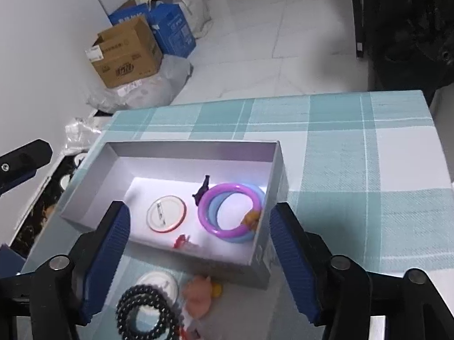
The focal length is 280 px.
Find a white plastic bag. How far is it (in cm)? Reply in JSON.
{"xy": [157, 89], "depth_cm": 111.9}
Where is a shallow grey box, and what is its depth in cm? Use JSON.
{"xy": [135, 173], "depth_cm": 31.4}
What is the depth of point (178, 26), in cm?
134.5
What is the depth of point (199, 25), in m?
1.565
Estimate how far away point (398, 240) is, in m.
0.163
